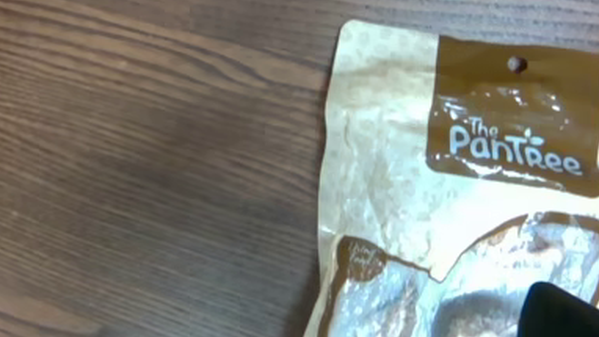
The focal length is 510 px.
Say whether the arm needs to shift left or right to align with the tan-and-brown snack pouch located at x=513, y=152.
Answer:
I'd say right.
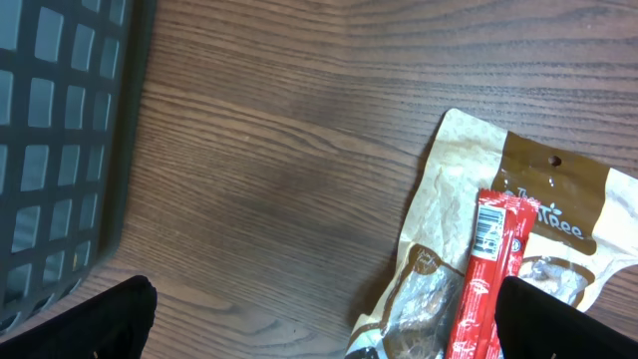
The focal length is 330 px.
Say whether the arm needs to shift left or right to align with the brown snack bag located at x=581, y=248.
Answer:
I'd say right.
